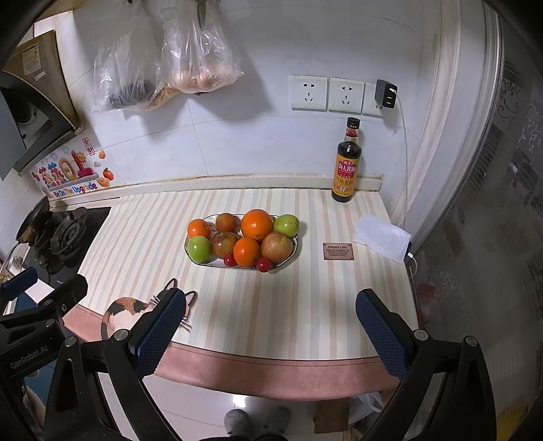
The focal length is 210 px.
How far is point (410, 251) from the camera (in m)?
0.58
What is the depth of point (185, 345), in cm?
35.9
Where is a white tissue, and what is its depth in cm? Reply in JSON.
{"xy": [382, 237], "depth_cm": 46.8}
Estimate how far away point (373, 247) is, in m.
0.47
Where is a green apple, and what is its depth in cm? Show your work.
Location: (286, 225)
Opposite edges: (276, 219), (298, 229)
Size in pixels = sqrt((298 - 276)^2 + (229 - 219)^2) = 24 px
Actual size ≈ 5.4 cm
Depth = focal length * actual size / size in pixels = 210 * 5.4 / 24 = 47.2 cm
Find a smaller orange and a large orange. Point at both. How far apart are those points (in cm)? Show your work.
Smaller orange: pixel (247, 252), depth ≈ 42.2 cm
Large orange: pixel (257, 224), depth ≈ 45.3 cm
Gap in the image plane ≈ 6.0 cm
Depth gap = 45.3 - 42.2 = 3.1 cm
Straight-line distance = sqrt(gap in the image plane^2 + depth gap^2) = sqrt(6.0^2 + 3.1^2) = 6.8 cm
